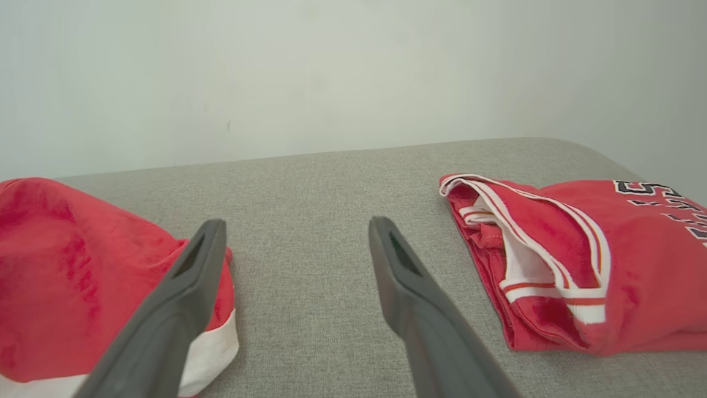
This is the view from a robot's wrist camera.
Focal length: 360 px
1. Can the camera see the jersey right now?
yes
2. Where along the depth axis is the garment near (24,257), counting from the camera in centimetres? Just the number.
20.0
3. dist the spot at pixel (295,298) to the spot at pixel (216,146) in centimetres? Just the number.
48.4
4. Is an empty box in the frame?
no
